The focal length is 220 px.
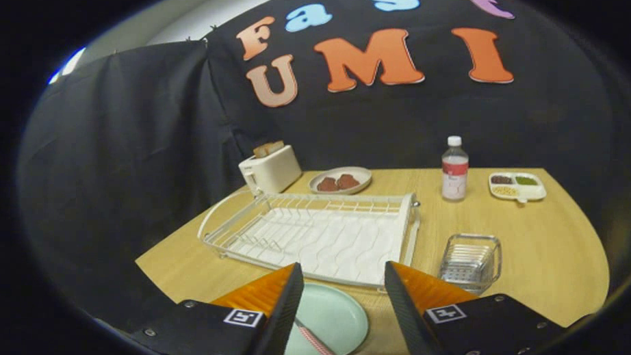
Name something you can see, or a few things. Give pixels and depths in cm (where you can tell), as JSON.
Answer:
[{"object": "white divided tray", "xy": [516, 185], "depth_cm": 40.2}, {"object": "pale green plate", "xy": [331, 319], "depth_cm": 25.8}, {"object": "red-and-white striped spoon", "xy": [313, 340], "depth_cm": 22.1}, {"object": "white wire dish rack", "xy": [317, 236]}, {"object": "small clear basket", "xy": [471, 262]}, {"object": "cream toaster", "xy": [269, 167], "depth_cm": 71.3}]

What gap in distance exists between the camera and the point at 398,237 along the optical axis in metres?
0.306

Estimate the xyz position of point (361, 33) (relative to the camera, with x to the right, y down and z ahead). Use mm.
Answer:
(138, -564, 601)

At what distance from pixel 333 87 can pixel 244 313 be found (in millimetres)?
814

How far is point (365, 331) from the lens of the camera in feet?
0.719

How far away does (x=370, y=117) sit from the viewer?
0.741m

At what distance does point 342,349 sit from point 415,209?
12.47 inches

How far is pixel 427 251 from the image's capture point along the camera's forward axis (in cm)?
34.9

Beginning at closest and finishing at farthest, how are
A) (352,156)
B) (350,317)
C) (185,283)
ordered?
(350,317), (185,283), (352,156)

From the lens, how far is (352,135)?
2.650ft

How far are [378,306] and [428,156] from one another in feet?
1.964

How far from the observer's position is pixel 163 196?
0.943 meters

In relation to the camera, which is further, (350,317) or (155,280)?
(155,280)

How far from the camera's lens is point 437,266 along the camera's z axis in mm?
306

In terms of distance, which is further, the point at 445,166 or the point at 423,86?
the point at 423,86

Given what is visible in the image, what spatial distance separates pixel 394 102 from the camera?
26.45 inches

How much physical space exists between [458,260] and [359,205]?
0.299 m

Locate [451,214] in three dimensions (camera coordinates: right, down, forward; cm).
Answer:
(29.7, 9.0, 42.2)
